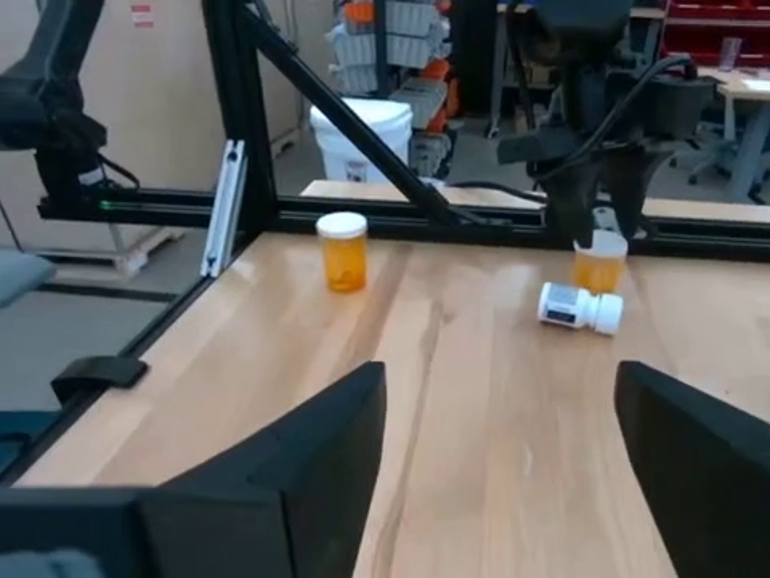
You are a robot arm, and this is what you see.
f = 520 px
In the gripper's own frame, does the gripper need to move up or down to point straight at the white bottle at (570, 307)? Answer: Shift down.
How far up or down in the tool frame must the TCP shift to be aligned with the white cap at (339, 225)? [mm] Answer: Move 55 millimeters down.
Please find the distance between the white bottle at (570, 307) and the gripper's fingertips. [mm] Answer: About 341 millimeters straight-line.
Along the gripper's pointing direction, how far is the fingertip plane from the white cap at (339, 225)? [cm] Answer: It's 37.1 centimeters.
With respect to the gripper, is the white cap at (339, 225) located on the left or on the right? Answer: Left, I think.
